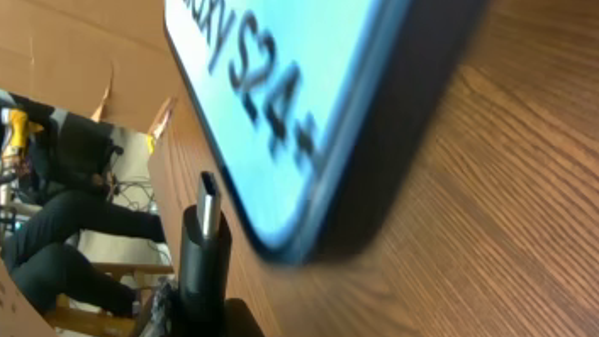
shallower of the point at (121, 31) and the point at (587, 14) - The point at (587, 14).
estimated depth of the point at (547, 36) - 14.6 inches.
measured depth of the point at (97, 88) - 31.0 inches.
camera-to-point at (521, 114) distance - 14.7 inches.
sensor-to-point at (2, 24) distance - 26.8 inches.
